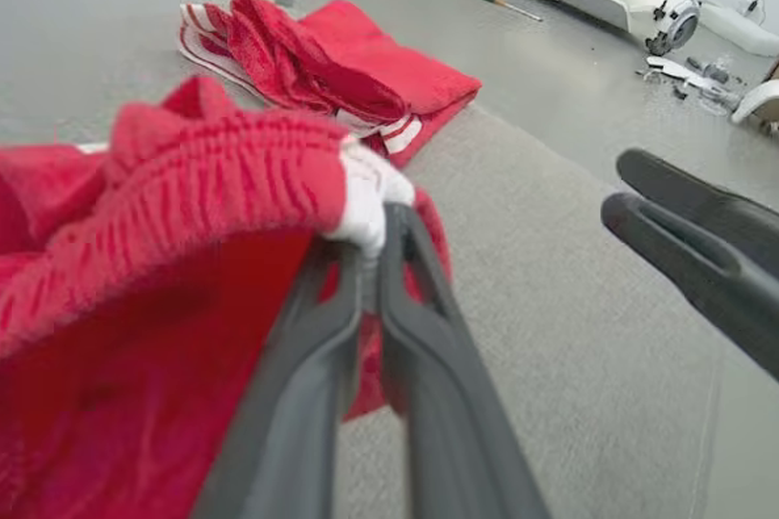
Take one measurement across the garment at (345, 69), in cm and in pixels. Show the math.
Physical span: about 19.3 cm
Edges: (213, 5), (448, 120)
Apparent span = sqrt((448 - 213)^2 + (120 - 5)^2) = 262 px
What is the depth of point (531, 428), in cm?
28.9
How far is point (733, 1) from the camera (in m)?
2.841
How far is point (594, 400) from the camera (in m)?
0.323
